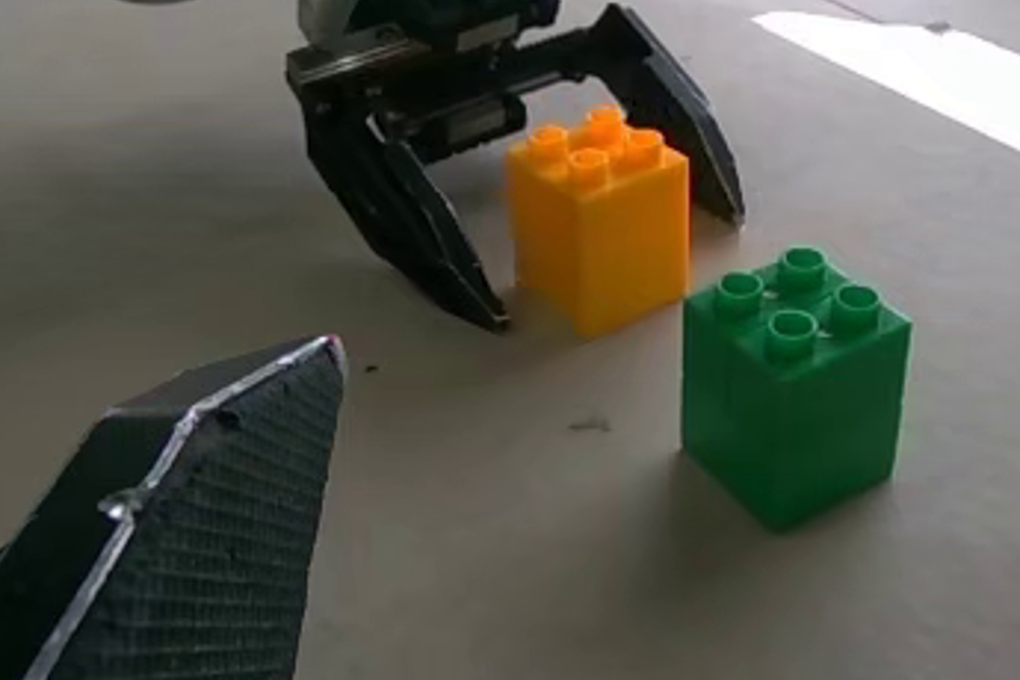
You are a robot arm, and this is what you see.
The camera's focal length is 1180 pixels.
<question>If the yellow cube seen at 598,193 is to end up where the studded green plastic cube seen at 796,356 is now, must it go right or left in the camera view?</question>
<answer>right</answer>
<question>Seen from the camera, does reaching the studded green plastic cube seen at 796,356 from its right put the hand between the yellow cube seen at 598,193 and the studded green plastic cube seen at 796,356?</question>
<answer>no</answer>
